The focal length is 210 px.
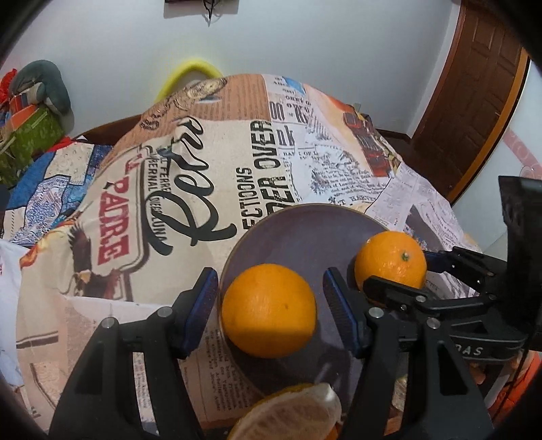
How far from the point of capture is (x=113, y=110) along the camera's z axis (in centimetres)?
91.0

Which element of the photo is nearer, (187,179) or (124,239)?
(124,239)

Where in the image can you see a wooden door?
(474, 85)

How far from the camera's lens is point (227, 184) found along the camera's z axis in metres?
0.277

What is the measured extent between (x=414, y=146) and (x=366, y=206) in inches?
87.65

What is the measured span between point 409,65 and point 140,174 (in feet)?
6.937

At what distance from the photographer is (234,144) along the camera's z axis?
331 mm

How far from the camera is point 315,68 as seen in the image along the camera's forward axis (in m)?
1.141

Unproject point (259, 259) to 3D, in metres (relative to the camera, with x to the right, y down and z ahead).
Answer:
(-0.010, 0.033, 0.170)

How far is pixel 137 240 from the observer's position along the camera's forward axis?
6.63 inches

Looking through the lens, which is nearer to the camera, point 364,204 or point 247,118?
point 364,204

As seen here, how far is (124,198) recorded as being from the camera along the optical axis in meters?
0.200

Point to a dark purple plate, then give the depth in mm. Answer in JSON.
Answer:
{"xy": [298, 234], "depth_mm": 193}

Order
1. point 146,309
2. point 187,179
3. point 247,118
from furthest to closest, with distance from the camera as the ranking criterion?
point 247,118, point 187,179, point 146,309

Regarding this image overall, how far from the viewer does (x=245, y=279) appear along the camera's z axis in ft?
0.395

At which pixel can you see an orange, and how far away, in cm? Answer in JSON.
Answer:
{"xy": [269, 310], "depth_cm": 10.8}

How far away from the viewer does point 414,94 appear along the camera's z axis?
4.687 ft

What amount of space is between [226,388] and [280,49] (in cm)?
147.1

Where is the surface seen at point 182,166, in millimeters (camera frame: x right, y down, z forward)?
(-132, -77, 280)

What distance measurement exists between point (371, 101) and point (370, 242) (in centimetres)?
183.8
